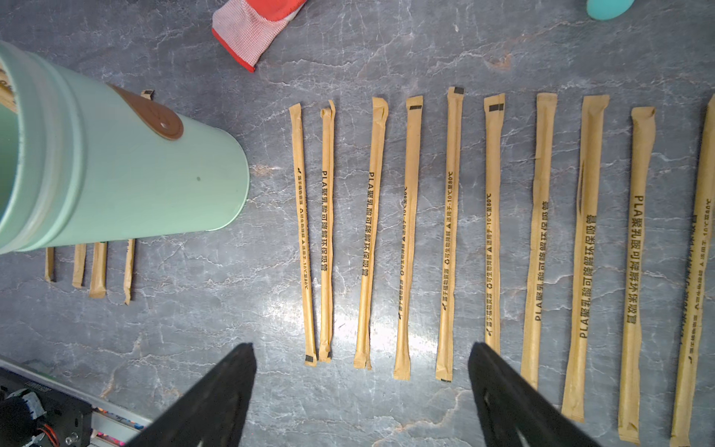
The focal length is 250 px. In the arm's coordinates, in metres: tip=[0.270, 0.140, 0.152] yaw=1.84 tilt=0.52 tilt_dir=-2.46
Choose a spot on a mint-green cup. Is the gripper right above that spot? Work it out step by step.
Mint-green cup: pixel (98, 180)
Going straight down, the gripper lands at: (394, 277)
Gap right in the image ≈ -0.154 m
Gap up in the image ≈ 0.069 m
Image right, in the arm's axes = (cos(yaw), sin(yaw)) = (cos(1.84), sin(1.84)) = (-0.266, 0.964)
Image up, in the arm's axes = (-sin(yaw), cos(yaw)) = (-0.964, -0.266)
Move = gap right · image right + gap up · image up = -0.154 · (-0.266, 0.964) + 0.069 · (-0.964, -0.266) = (-0.026, -0.167) m
Goal = tip + move = (0.270, 0.140) + (-0.026, -0.167) = (0.244, -0.027) m
Distance to move = √((-0.026)² + (-0.167)²) = 0.169 m
Lined up (within 0.02 m)? 0.169 ≥ 0.02, so no
